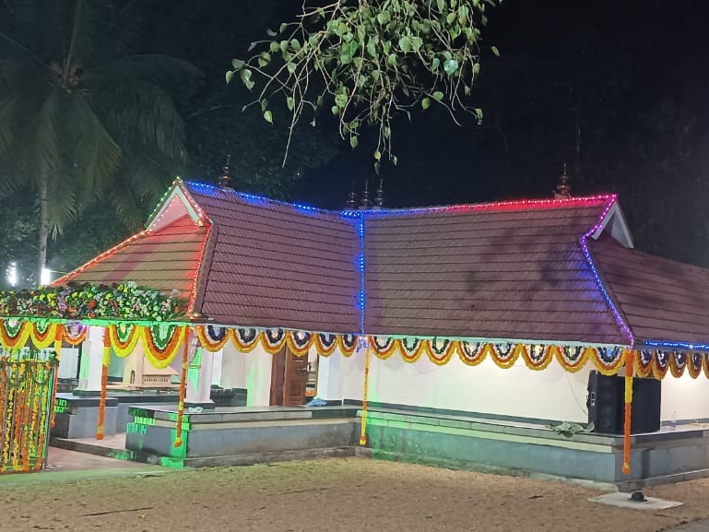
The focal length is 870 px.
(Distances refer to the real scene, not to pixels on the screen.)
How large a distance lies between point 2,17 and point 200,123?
22.6 feet

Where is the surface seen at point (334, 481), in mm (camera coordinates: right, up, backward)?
(-325, -3550, -14373)

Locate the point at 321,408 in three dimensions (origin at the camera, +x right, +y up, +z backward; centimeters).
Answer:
(-65, -285, -1747)

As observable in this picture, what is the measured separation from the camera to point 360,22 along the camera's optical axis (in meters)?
5.78

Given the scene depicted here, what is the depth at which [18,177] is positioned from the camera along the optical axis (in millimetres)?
25214

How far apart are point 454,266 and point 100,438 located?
8.08 m

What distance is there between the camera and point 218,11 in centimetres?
3162

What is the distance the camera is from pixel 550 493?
45.7ft

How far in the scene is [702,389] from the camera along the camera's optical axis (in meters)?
19.3

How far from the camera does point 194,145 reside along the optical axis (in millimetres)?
30776

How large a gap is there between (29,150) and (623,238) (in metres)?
16.0

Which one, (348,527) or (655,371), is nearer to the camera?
(348,527)

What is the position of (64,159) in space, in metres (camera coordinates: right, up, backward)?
(-8.12, 2.98, -25.23)

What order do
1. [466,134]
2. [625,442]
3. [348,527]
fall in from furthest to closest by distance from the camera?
[466,134] > [625,442] > [348,527]

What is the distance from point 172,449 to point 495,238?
7.65 metres

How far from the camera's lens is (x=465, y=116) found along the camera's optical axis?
42.8 m

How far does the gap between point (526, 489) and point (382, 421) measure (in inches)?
163

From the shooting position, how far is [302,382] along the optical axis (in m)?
19.8

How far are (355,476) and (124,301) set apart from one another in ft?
16.3

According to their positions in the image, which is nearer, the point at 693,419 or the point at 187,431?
the point at 187,431

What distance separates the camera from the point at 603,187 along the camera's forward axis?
40493 mm

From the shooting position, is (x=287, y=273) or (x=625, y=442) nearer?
(x=625, y=442)

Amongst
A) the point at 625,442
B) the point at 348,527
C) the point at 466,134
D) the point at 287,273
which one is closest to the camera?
the point at 348,527
